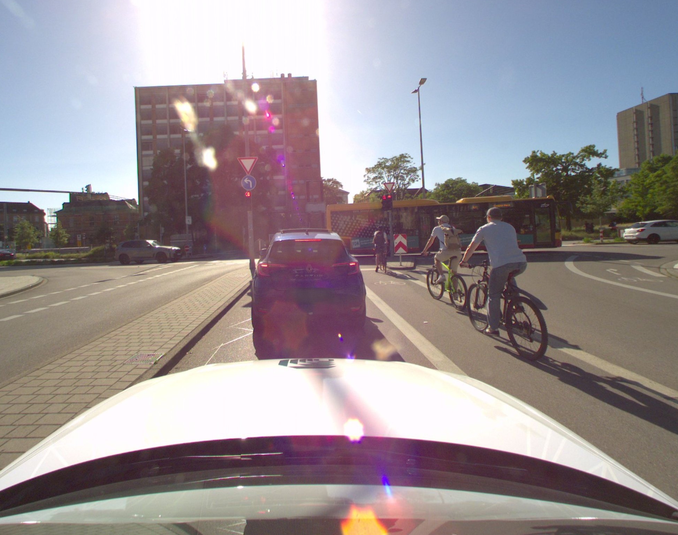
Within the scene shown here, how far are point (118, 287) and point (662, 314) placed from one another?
43.2ft

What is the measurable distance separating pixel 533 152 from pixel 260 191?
3958 centimetres

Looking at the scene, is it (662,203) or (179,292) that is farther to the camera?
(662,203)

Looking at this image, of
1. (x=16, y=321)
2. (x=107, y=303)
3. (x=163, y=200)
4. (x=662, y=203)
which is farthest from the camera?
(x=662, y=203)

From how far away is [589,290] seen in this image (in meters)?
8.93

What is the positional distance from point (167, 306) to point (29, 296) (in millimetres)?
6958

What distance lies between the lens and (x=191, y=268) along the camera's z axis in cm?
1637

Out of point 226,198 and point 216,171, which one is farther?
point 226,198

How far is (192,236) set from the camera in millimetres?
54393

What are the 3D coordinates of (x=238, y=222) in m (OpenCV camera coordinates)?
(-15.46, -6.79, 49.89)

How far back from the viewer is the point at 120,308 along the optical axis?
7008mm

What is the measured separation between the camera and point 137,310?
267 inches

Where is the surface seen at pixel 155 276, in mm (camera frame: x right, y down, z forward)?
(-7627, 398, 13338)

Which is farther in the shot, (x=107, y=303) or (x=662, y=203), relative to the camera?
(x=662, y=203)

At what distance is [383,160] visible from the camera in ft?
217

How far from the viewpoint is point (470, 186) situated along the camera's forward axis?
4297 centimetres

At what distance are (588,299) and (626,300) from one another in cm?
68

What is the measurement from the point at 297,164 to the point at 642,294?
74839 mm

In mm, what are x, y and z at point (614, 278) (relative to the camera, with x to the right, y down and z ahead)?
(7733, 244, 10736)

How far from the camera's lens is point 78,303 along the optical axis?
26.1 feet

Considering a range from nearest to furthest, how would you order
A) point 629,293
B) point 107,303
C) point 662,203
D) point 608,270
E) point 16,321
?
point 16,321
point 107,303
point 629,293
point 608,270
point 662,203

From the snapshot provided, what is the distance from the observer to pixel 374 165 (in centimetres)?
6616

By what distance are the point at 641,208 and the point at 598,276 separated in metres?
51.3
